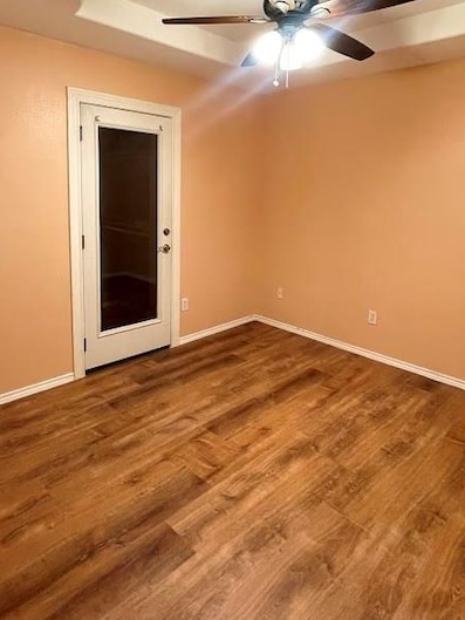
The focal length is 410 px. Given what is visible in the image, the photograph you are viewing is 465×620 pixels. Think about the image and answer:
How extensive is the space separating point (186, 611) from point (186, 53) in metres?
3.07

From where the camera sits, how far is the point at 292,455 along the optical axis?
2413mm

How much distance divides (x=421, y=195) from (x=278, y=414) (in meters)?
1.95

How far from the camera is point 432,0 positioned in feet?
7.19

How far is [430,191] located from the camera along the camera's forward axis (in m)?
2.98

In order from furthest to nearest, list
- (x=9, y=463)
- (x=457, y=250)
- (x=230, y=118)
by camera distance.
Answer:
1. (x=230, y=118)
2. (x=457, y=250)
3. (x=9, y=463)

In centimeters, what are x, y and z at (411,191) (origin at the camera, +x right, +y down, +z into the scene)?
(142, -95, 308)

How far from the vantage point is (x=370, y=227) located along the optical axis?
11.1ft

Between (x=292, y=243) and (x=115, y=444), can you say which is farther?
(x=292, y=243)

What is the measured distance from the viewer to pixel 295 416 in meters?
2.76

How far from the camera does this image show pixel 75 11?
1991 millimetres

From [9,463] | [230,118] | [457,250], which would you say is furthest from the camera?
[230,118]

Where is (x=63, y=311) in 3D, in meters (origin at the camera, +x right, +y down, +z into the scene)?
(-1.21, -0.02, 2.97)

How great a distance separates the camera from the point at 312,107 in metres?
3.49

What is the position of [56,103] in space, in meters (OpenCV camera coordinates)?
(-1.17, -1.38, 2.52)

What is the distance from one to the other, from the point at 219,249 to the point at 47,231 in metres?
1.64

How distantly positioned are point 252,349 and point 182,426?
1.26 meters

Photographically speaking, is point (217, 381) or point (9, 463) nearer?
point (9, 463)

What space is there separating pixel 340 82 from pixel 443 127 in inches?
38.9

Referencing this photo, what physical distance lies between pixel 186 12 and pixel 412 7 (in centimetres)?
148

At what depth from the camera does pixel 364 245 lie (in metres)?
3.47

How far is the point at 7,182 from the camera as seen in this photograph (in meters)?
2.47
